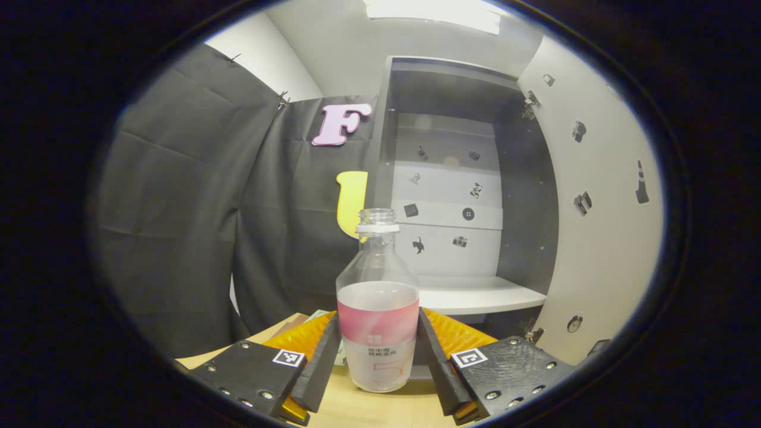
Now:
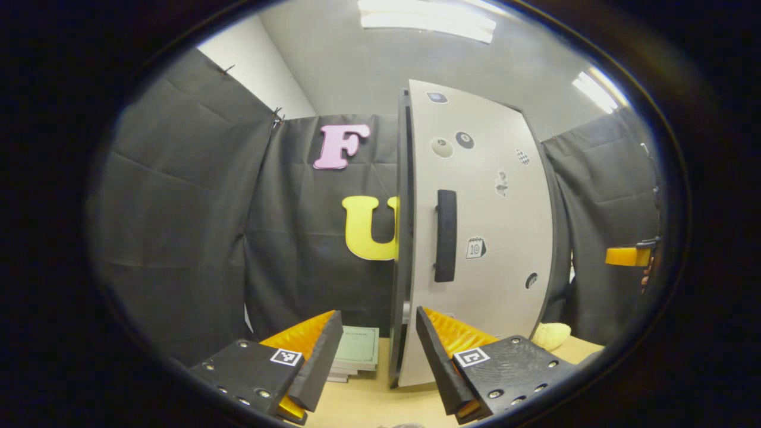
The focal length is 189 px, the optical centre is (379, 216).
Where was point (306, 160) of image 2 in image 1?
[305, 137]
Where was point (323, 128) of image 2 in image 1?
[325, 108]
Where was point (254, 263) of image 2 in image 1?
[245, 238]
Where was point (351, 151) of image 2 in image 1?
[350, 128]
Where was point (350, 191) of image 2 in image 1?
[346, 167]
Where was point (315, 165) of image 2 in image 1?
[313, 142]
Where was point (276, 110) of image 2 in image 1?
[282, 94]
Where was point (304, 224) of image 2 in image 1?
[296, 200]
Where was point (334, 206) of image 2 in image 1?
[328, 182]
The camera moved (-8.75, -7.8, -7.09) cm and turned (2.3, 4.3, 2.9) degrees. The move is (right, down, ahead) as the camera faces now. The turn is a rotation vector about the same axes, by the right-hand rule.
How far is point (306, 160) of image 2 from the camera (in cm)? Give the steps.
In image 1: (305, 137)
Lens distortion: too large to triangulate
Depth by eye ≈ 96.2 cm
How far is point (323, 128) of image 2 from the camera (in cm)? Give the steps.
In image 1: (325, 108)
Lens distortion: too large to triangulate
Depth by eye ≈ 100.3 cm
